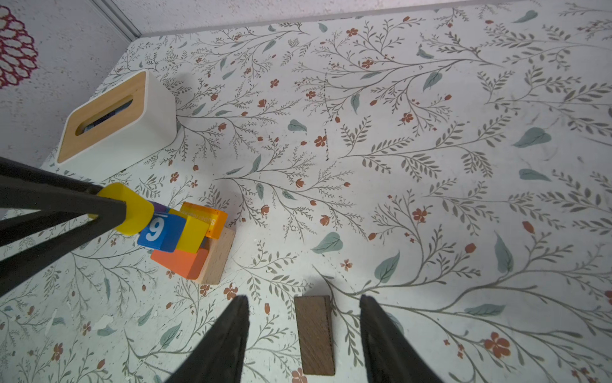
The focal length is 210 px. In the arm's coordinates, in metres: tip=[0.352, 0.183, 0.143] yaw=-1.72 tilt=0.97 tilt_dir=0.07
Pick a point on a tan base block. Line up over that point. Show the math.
Tan base block: pixel (217, 246)
Where the gripper would land: (343, 303)
Offset right in the image ~ -0.132 m
Offset up in the image ~ 0.055 m
Image right, in the arm's axes = (cos(yaw), sin(yaw)) = (cos(-1.72), sin(-1.72)) = (-0.149, -0.989)
Image up, in the arm's axes = (-sin(yaw), cos(yaw)) = (0.989, -0.149)
Move = offset right * image right + offset up * image up = -0.132 * (-0.149, -0.989) + 0.055 * (0.989, -0.149) = (0.074, 0.122) m
Target = tip + move = (0.352, 0.183) + (0.074, 0.122) = (0.426, 0.305) m
Length of the move = sqrt(0.074**2 + 0.122**2) = 0.143 m
Lined up to begin with (within 0.02 m)? 0.143 >= 0.02, so no
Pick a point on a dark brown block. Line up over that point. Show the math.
Dark brown block: pixel (313, 307)
Where the gripper would land: (343, 303)
Offset right in the image ~ -0.024 m
Offset up in the image ~ -0.003 m
Image right, in the arm's axes = (cos(yaw), sin(yaw)) = (cos(-1.72), sin(-1.72)) = (-0.149, -0.989)
Image up, in the arm's axes = (-sin(yaw), cos(yaw)) = (0.989, -0.149)
Move = offset right * image right + offset up * image up = -0.024 * (-0.149, -0.989) + (-0.003) * (0.989, -0.149) = (0.001, 0.024) m
Target = tip + move = (0.352, 0.183) + (0.001, 0.024) = (0.353, 0.207) m
Length of the move = sqrt(0.001**2 + 0.024**2) = 0.024 m
Lined up to begin with (within 0.02 m)? 0.024 >= 0.02, so no
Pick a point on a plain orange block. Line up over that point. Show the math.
Plain orange block: pixel (183, 262)
Where the gripper would land: (343, 303)
Offset right in the image ~ -0.154 m
Offset up in the image ~ 0.037 m
Image right, in the arm's axes = (cos(yaw), sin(yaw)) = (cos(-1.72), sin(-1.72)) = (-0.149, -0.989)
Image up, in the arm's axes = (-sin(yaw), cos(yaw)) = (0.989, -0.149)
Move = offset right * image right + offset up * image up = -0.154 * (-0.149, -0.989) + 0.037 * (0.989, -0.149) = (0.060, 0.147) m
Target = tip + move = (0.352, 0.183) + (0.060, 0.147) = (0.412, 0.330) m
Length of the move = sqrt(0.060**2 + 0.147**2) = 0.159 m
Lined up to begin with (within 0.02 m)? 0.159 >= 0.02, so no
